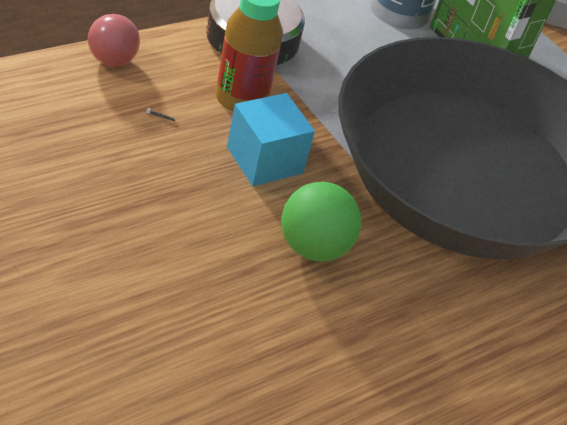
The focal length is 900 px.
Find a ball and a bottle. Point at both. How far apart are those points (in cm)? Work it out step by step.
Ball: pixel (321, 222), depth ~ 60.9 cm
Bottle: pixel (249, 52), depth ~ 69.7 cm
Difference in the image plane ~ 14.1 cm
Depth difference = 69.7 - 60.9 = 8.8 cm
Straight-line distance = sqrt(difference in the image plane**2 + depth difference**2) = sqrt(14.1**2 + 8.8**2) = 16.6 cm
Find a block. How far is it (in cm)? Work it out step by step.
Position in the image: (269, 139)
Edges: (260, 98), (280, 178)
Apparent size = sqrt((280 - 260)**2 + (178 - 98)**2) = 82 px
Real size ~ 6.3 cm
Depth = focal length * real size / apparent size = 900 * 6.3 / 82 = 69.1 cm
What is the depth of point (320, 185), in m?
0.625
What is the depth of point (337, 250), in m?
0.620
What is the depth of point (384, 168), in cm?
72.2
